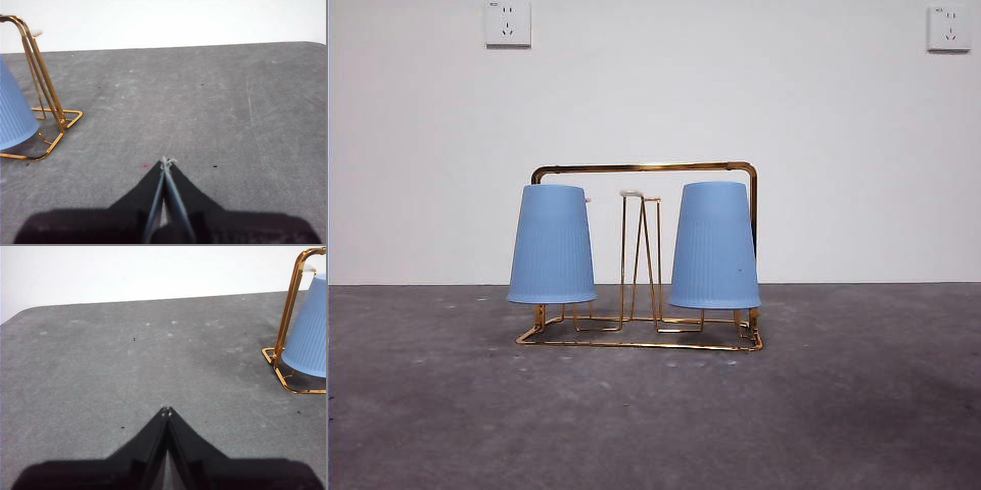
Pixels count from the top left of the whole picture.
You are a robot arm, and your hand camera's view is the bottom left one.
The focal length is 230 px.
Q1. How far away from the viewer does pixel x=110, y=392 sit?
(A) 34.2 centimetres
(B) 113.4 centimetres
(C) 62.3 centimetres
(D) 206.6 centimetres
A1. A

Q2. In this picture, how far from the camera is pixel x=173, y=317?
(A) 57.8 centimetres
(B) 8.6 centimetres
(C) 16.3 centimetres
(D) 30.7 centimetres
A2. A

Q3. Along the viewing direction, how far away is pixel x=103, y=318?
(A) 232.8 centimetres
(B) 117.3 centimetres
(C) 59.1 centimetres
A3. C

